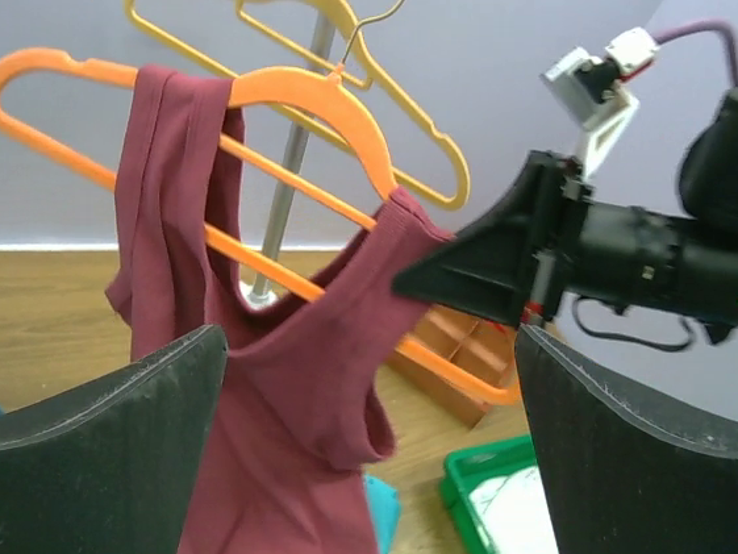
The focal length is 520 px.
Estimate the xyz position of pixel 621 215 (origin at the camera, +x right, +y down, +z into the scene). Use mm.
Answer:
(144, -35, 285)

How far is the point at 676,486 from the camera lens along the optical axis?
65mm

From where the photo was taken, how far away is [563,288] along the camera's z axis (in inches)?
11.12

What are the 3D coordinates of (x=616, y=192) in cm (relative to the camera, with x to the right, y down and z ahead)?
(46.2, -15.7, 93.7)

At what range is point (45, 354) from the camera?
24.76 inches

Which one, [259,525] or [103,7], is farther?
[103,7]

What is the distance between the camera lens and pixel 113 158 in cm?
70.6

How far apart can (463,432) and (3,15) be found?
0.751m

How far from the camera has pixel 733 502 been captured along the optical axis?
54mm

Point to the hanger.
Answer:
[303,91]

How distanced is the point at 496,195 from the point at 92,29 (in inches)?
29.13

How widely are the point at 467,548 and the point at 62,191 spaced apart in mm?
698

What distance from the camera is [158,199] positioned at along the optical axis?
342 mm

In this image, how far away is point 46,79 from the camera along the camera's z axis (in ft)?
2.004

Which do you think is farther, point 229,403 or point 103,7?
point 103,7

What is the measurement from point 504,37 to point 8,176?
72.5 cm

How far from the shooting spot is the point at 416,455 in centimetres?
69.3

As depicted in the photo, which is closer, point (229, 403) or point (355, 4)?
point (229, 403)
